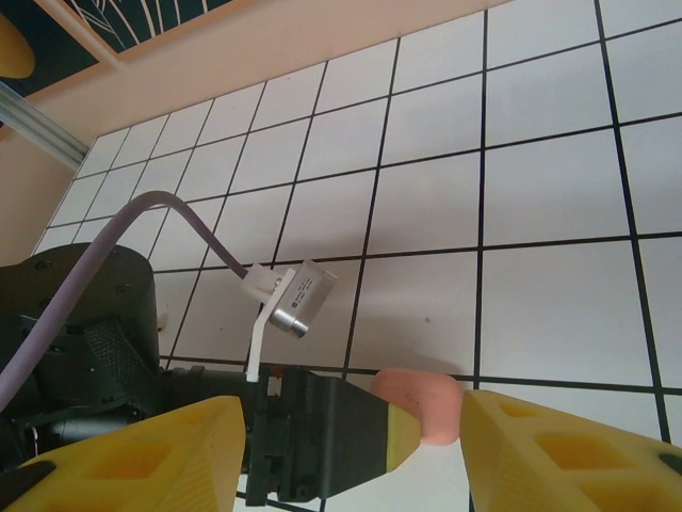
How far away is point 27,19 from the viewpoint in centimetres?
58.0

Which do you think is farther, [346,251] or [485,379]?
[346,251]

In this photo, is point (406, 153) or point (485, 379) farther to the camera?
point (406, 153)

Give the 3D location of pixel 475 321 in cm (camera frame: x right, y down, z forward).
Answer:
(9.7, 4.4, 30.1)

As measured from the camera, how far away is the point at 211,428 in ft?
0.24

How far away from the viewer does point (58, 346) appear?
0.542 ft

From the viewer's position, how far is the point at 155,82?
0.64 meters

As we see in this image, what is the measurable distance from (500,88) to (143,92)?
54.7 centimetres

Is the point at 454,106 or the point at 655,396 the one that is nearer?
the point at 655,396

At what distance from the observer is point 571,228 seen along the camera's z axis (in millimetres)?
300

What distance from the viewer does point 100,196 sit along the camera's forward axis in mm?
664

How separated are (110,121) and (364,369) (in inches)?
26.82

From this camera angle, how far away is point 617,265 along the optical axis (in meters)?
0.28

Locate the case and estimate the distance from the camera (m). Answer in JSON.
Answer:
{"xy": [421, 399], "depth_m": 0.271}

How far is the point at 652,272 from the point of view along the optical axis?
10.39 inches

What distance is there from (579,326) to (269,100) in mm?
468

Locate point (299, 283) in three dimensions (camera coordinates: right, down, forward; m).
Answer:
(-0.024, 0.013, 0.244)

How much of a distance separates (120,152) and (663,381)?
2.521 feet
